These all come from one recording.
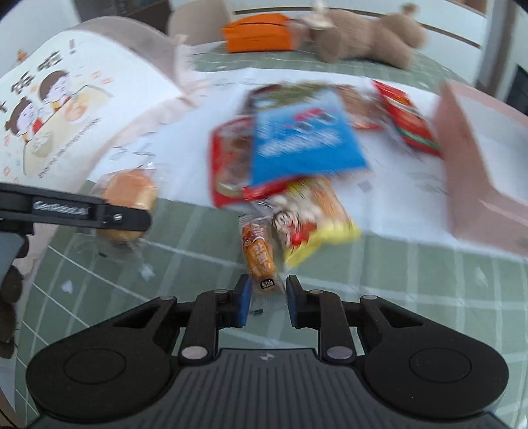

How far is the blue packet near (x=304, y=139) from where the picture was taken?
19.3 cm
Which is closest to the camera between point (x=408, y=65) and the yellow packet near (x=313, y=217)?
the yellow packet near (x=313, y=217)
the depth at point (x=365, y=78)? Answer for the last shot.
33.3 cm
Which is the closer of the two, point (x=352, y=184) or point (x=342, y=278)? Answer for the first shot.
point (x=342, y=278)
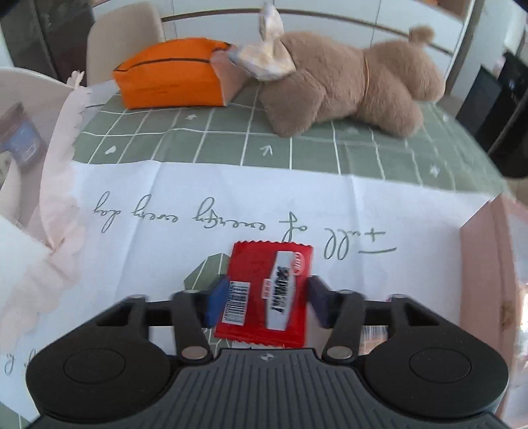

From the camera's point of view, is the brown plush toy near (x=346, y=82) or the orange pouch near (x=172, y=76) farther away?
the orange pouch
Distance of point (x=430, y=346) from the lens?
4.9 cm
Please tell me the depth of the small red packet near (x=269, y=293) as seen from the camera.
15.6 cm
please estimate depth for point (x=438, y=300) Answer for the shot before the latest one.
15.0 cm
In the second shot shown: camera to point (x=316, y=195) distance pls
21.5 cm
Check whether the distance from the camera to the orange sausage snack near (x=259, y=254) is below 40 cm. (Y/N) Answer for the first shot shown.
Y
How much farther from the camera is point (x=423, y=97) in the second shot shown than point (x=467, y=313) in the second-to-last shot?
8.4 cm
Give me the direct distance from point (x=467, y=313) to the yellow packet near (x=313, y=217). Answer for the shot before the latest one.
15.2 cm
